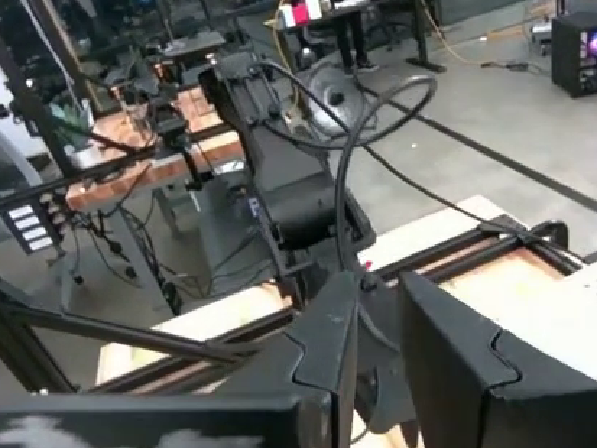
Find the depth of the point at (555, 123). Answer in a sentence.
The camera's distance to the point at (555, 123) comes out to 2888mm.
Is it the point at (230, 370) or the point at (444, 10) that's closer to the camera? Answer in a sentence.
Of the two, the point at (230, 370) and the point at (444, 10), the one nearest the camera is the point at (230, 370).
Is it the point at (522, 234) or the point at (363, 278) that's farther from the camera? Answer in a sentence.
Comparing the point at (522, 234) with the point at (363, 278), the object at greater depth is the point at (522, 234).
The point at (564, 194) or the point at (422, 350), farther from camera? Answer in a sentence.
Comparing the point at (422, 350) and the point at (564, 194), the more distant object is the point at (564, 194).
Estimate how far the point at (522, 234) lies from the point at (564, 194) in the physical scene. Answer in a sentence.
Measured point to point, the point at (564, 194) and the point at (522, 234) are 1762mm apart.
